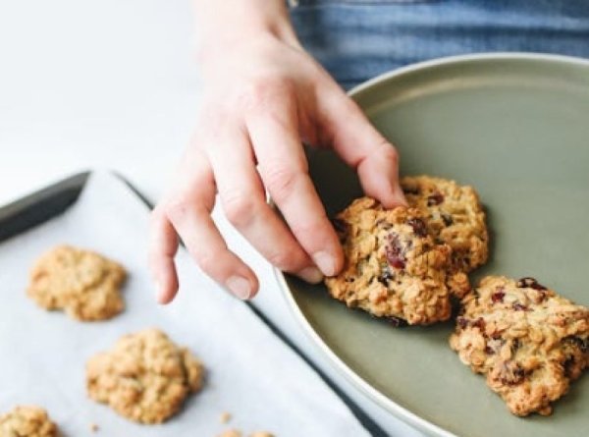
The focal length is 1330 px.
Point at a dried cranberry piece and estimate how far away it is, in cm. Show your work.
Location: (395, 251)
Opposite edges: (391, 233), (399, 268)
Size in the image = √((399 − 391)² + (268 − 233)²) = 36 px
True size ≈ 1.5 cm
Distance from the camera = focal length × true size / size in the image = 1330 × 1.5 / 36 = 55.4 cm
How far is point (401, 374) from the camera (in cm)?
53.1
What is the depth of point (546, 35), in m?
0.67
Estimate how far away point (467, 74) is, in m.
0.62
